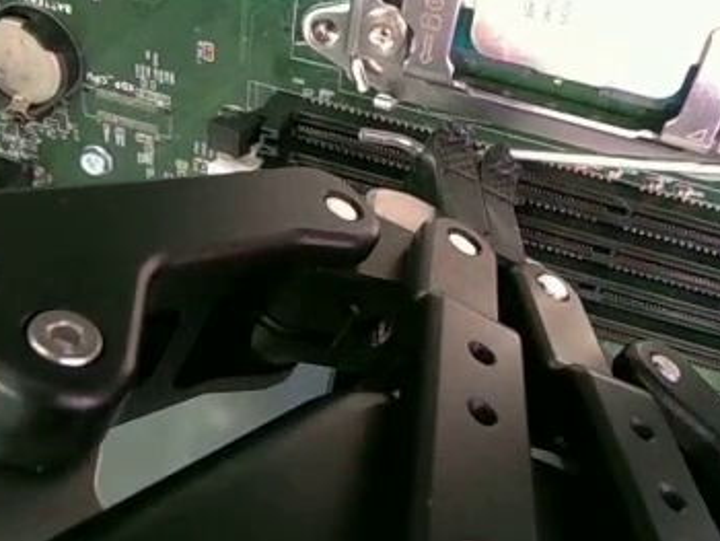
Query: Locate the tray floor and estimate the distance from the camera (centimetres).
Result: not in this picture
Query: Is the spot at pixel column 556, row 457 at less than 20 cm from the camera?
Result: yep
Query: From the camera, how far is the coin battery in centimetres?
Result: ~17.7 cm
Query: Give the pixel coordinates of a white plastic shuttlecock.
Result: no white plastic shuttlecock visible
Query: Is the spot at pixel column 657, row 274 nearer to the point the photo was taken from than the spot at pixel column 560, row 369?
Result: nope
